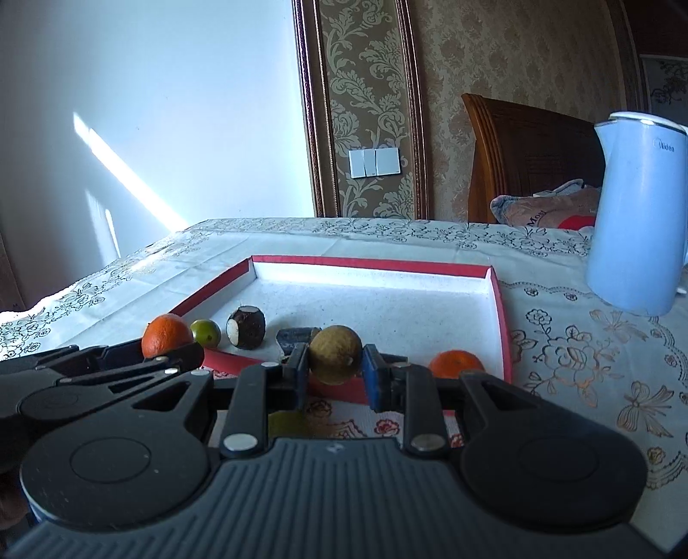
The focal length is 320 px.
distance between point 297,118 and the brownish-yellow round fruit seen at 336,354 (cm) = 94.4
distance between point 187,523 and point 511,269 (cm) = 45.3
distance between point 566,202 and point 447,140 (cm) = 53.2
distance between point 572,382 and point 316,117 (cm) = 92.5
